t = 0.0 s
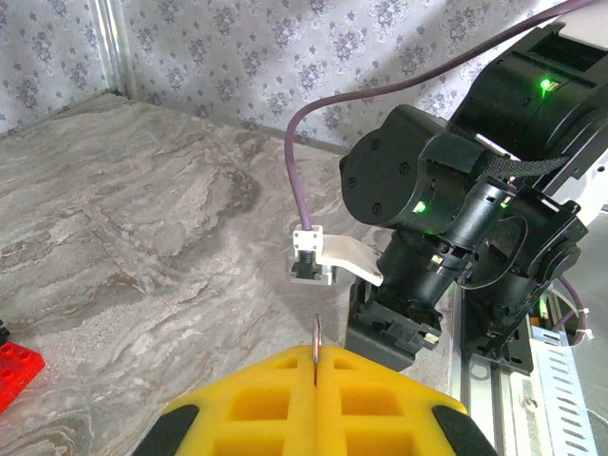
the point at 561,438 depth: 33.0 centimetres
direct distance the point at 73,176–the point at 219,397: 57.7 centimetres
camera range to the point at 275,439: 5.8 centimetres
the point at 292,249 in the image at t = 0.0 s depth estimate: 47.3 centimetres
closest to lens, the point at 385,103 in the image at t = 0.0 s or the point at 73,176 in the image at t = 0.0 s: the point at 73,176 in the image at t = 0.0 s
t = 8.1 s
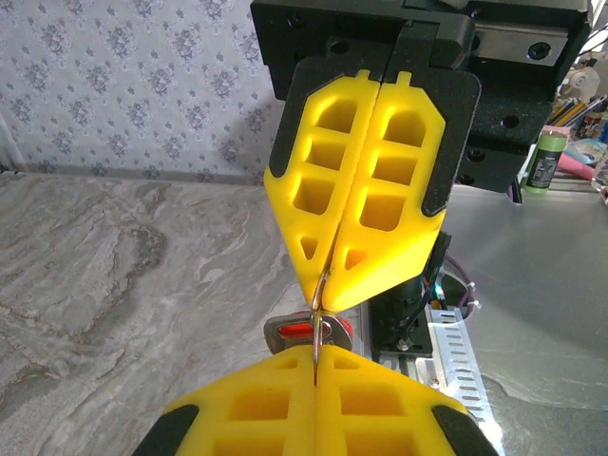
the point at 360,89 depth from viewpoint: 10.4 centimetres
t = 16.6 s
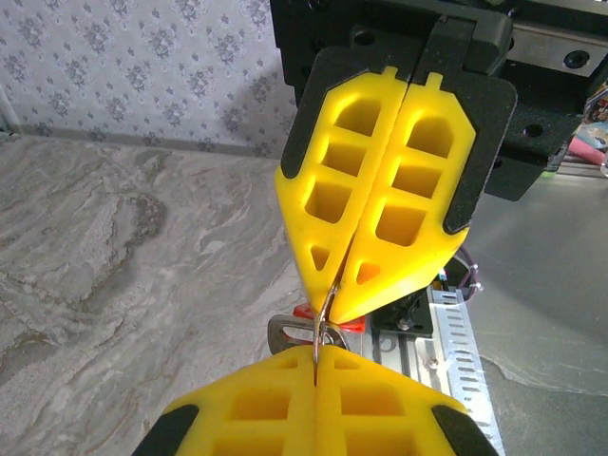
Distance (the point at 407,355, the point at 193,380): 22.7 centimetres
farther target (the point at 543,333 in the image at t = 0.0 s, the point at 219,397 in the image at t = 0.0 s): the point at 543,333 in the image at t = 0.0 s
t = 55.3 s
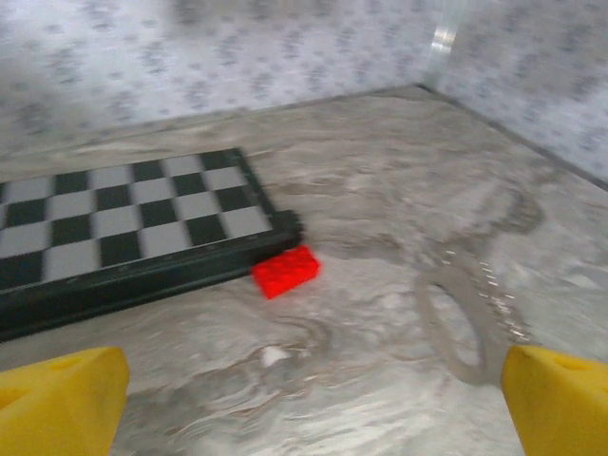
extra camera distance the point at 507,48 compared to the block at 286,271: 35.5 centimetres
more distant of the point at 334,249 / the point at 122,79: the point at 122,79
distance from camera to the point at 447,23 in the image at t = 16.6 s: 9.5 centimetres
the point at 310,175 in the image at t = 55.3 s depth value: 52.9 centimetres
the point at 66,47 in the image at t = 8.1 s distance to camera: 64.8 centimetres
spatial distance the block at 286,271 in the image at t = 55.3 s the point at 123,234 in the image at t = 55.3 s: 16.0 centimetres
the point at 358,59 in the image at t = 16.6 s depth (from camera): 9.8 centimetres
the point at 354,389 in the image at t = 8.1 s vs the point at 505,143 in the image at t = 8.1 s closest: the point at 354,389 in the image at t = 8.1 s
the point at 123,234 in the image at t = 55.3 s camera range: 35.5 centimetres
